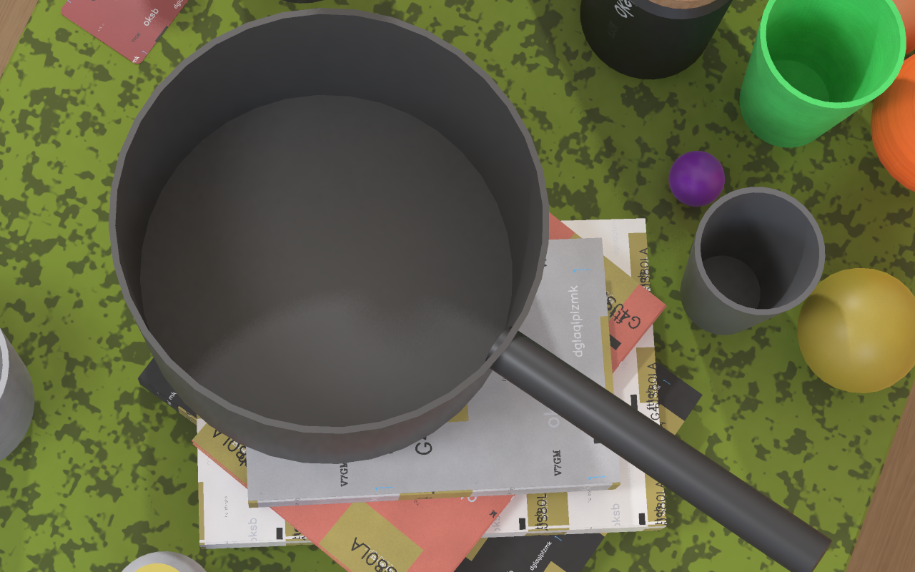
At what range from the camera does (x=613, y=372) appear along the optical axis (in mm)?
1102

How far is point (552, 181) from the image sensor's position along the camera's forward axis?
1.17 meters

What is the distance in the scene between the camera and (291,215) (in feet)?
3.52

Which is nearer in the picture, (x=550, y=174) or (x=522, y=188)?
(x=522, y=188)

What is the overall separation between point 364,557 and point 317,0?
0.32 m

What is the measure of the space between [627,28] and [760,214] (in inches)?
4.77

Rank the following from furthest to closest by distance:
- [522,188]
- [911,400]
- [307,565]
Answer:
[911,400], [307,565], [522,188]

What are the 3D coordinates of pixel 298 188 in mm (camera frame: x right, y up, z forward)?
(-81, 50, 1075)

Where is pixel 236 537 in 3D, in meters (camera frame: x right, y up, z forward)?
(-0.112, -0.127, 1.069)

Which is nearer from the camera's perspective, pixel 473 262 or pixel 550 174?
pixel 473 262

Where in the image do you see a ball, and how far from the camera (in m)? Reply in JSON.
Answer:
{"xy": [696, 178], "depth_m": 1.140}

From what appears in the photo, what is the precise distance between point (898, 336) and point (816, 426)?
3.11 inches

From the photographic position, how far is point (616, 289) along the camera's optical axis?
1.10 m

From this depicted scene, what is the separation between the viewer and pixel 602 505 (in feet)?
3.56

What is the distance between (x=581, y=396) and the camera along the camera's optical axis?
3.087 ft

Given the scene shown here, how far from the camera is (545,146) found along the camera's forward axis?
3.836 feet

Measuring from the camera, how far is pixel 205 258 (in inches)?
41.87

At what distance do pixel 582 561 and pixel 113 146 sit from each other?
33.9cm
